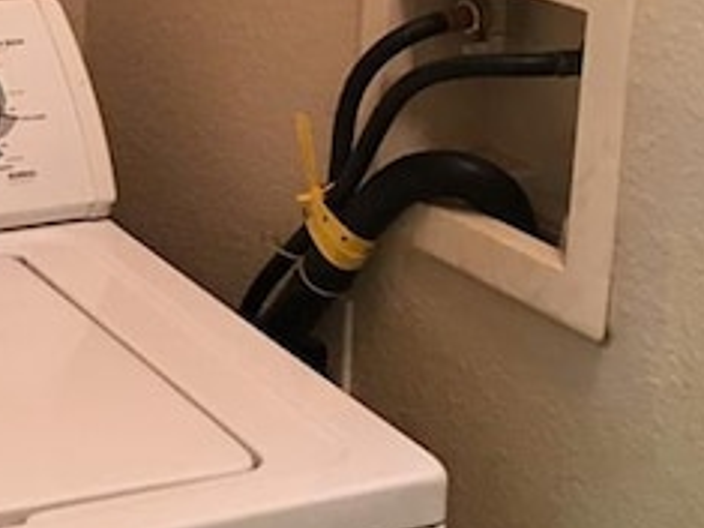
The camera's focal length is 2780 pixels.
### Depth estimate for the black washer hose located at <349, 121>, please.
Around 1.89 metres.

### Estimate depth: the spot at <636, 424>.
Around 1.70 metres.

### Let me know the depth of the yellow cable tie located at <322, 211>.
Around 1.89 metres.

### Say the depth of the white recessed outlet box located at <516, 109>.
Around 1.85 metres.

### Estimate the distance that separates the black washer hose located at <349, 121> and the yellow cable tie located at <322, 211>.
Around 0.06 metres.

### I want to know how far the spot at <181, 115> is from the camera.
Around 2.17 metres.

